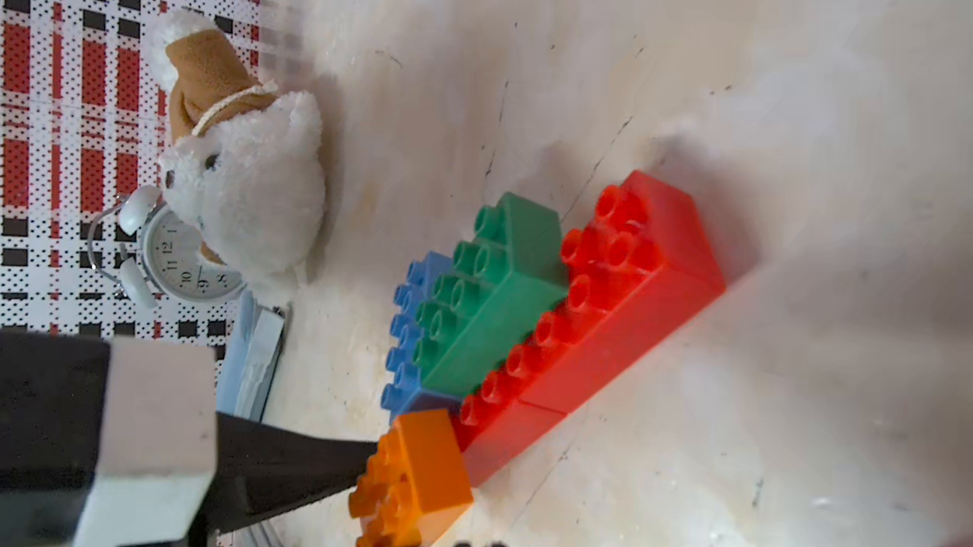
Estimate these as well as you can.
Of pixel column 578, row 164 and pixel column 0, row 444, pixel column 578, row 164 is lower.
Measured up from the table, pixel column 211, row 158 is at 3.1in.
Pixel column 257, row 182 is 2.1in above the table.
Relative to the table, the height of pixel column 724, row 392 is 0.0in.
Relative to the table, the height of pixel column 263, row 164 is 2.0in.
